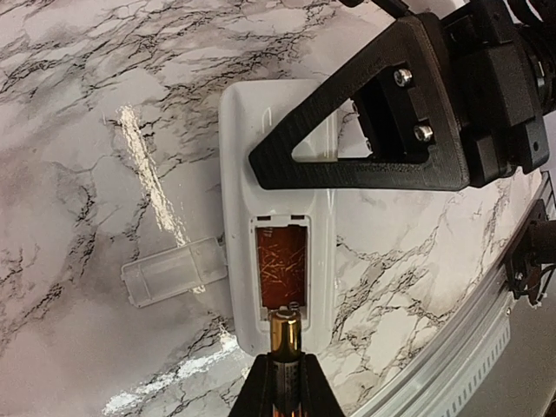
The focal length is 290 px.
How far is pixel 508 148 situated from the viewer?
84mm

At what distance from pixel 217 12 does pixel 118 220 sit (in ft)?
0.523

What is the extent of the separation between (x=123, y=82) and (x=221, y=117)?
90mm

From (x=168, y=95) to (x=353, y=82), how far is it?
0.117 m

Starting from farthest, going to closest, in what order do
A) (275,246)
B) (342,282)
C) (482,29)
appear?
(342,282)
(275,246)
(482,29)

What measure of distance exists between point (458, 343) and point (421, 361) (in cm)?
5.8

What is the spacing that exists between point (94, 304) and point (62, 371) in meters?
0.048

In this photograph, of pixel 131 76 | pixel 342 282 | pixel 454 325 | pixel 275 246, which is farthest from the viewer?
pixel 454 325

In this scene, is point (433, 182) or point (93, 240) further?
point (93, 240)

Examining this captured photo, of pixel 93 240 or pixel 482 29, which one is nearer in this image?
pixel 482 29

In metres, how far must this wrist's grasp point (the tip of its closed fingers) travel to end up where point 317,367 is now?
0.017

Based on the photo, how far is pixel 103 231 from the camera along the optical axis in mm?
137

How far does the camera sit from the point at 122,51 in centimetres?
14.7

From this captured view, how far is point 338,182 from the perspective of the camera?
105 millimetres

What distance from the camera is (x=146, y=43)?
15.4 centimetres

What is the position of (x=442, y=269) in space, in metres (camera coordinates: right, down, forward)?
(0.143, 0.049, 0.235)

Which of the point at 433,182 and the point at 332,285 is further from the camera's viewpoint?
the point at 332,285

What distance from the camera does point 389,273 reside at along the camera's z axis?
8.18 inches

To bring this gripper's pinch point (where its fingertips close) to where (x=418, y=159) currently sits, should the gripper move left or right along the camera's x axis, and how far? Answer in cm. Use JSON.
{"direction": "right", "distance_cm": 4.9}

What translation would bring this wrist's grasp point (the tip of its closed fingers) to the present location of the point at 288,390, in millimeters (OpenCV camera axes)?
(1, 4, -10)

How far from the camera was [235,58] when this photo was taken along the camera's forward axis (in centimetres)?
17.8

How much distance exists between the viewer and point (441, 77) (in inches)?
3.24

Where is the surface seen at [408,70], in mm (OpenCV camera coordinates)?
(43, -49, 86)

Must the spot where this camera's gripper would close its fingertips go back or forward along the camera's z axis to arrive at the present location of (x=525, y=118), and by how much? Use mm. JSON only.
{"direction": "back", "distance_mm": 22}

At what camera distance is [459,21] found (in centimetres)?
7.6

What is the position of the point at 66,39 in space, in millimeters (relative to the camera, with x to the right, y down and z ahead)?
(-142, -114, 131)

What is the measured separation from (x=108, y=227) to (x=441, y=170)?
0.158 m
